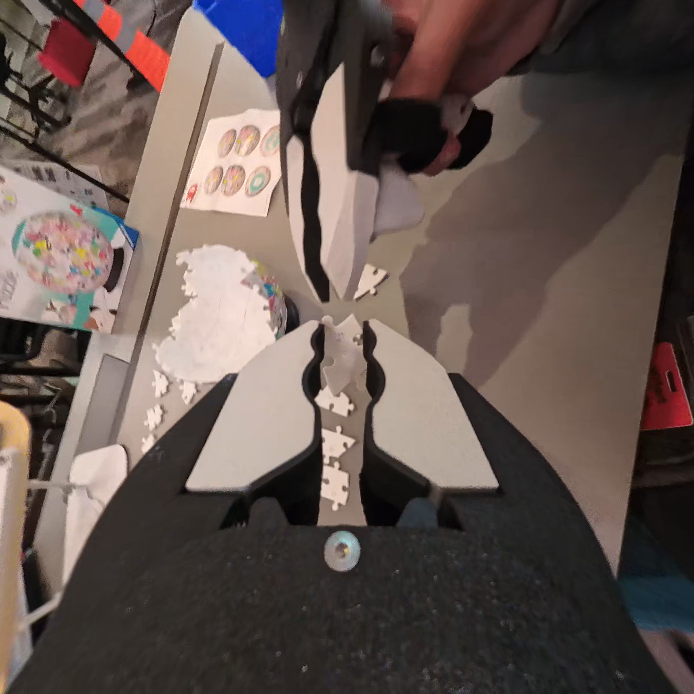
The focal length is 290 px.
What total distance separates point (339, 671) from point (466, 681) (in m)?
0.016

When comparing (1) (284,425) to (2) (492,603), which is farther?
(1) (284,425)

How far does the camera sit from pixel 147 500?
60 millimetres

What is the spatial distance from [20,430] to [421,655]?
19.62 inches

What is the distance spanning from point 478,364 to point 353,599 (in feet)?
0.699

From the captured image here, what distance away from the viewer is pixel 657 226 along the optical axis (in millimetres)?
192

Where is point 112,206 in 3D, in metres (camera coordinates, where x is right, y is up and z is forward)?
(-1.657, 0.994, 2.086)

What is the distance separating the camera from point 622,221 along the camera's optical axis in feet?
0.659

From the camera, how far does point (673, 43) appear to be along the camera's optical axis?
6.66 inches

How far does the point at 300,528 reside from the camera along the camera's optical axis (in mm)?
52

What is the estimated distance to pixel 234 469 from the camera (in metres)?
0.066

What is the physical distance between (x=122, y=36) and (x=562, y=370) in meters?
2.159

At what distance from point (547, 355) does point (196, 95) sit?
671 millimetres

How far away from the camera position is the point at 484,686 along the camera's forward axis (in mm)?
37

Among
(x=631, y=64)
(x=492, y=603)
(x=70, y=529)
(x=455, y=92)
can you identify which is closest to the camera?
(x=492, y=603)

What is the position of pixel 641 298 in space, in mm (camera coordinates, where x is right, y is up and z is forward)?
(190, 32, 190)

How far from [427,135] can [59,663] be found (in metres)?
0.187

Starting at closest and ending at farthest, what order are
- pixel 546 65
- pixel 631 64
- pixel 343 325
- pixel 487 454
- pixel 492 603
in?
pixel 492 603 → pixel 487 454 → pixel 343 325 → pixel 631 64 → pixel 546 65

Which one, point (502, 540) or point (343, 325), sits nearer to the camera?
point (502, 540)

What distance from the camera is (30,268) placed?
421 millimetres

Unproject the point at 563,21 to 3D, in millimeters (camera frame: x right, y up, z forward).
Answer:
(109, 164, 147)

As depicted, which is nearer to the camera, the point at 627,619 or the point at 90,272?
the point at 627,619

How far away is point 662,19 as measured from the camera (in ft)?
0.529
